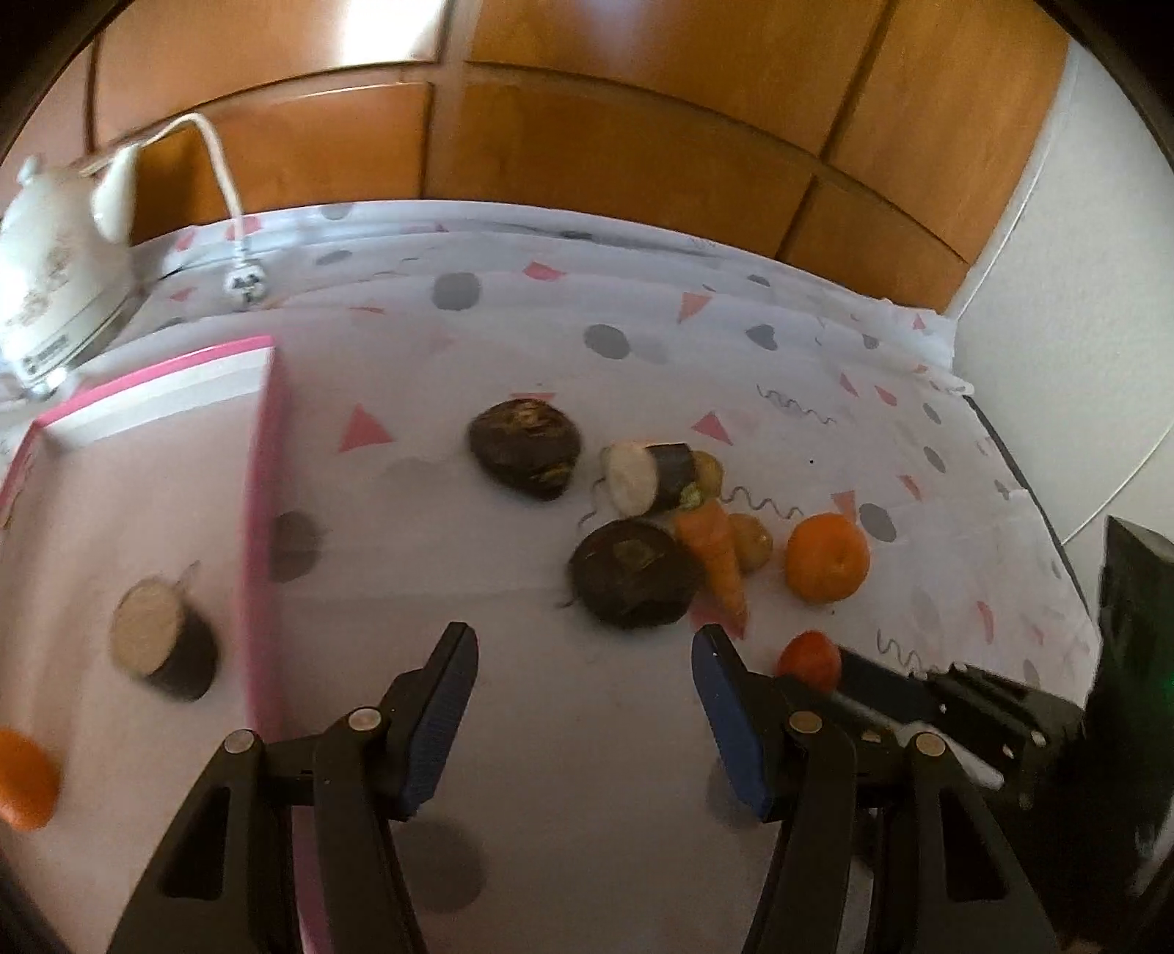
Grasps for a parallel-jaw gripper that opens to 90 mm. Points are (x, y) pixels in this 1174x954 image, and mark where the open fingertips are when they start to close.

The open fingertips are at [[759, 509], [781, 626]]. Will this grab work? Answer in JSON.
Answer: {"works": false, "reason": "slips"}

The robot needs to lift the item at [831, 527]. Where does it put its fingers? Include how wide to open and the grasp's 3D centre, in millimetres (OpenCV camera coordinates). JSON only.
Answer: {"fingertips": [[776, 518], [853, 622]], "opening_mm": 63, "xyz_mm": [107, 27, 188]}

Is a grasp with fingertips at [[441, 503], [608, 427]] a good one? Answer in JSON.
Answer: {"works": true}

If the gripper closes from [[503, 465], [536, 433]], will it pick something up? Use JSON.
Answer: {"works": false, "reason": "too_narrow"}

